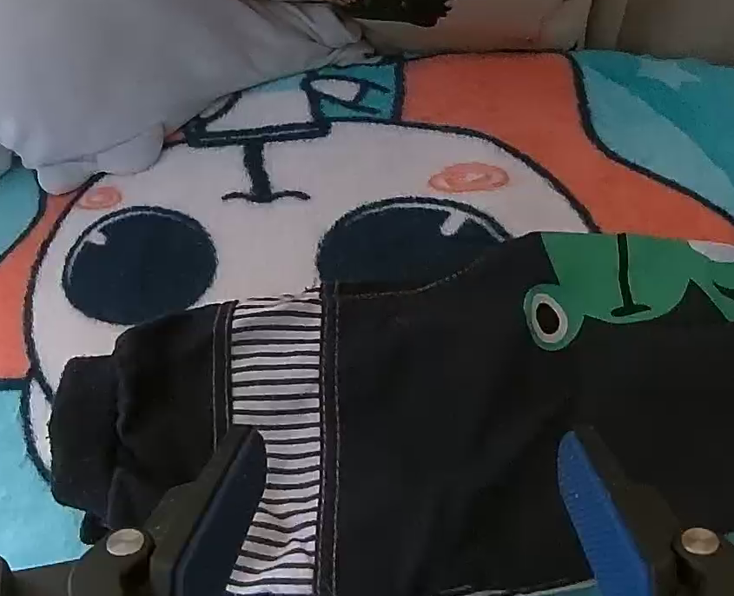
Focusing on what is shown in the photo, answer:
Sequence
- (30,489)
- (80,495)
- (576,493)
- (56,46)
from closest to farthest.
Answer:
(576,493), (80,495), (30,489), (56,46)

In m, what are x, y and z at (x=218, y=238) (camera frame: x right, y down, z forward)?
(-0.085, -0.034, 0.297)

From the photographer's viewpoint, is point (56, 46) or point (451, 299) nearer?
point (451, 299)

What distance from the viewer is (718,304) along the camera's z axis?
0.227m

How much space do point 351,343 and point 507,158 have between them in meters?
0.161

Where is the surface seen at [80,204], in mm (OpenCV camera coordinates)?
(-197, -62, 324)

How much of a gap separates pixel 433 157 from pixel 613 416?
186mm

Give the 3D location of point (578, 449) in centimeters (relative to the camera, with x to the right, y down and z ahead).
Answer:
(4.1, 3.0, 9.7)

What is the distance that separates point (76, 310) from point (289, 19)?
240 mm

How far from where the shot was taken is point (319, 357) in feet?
0.729

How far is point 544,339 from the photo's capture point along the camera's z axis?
227mm

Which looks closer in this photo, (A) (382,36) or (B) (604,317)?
(B) (604,317)

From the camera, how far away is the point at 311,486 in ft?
0.641

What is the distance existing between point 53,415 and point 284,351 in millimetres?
105

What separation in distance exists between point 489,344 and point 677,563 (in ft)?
0.525

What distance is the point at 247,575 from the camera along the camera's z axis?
174 mm

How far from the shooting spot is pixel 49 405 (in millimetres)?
244

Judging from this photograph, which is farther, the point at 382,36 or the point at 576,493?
the point at 382,36

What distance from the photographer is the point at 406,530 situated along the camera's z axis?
0.176 meters

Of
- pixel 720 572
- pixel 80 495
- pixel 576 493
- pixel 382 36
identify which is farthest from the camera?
pixel 382 36

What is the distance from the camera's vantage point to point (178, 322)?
8.80 inches

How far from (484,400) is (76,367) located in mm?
173

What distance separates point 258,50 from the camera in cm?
33.5
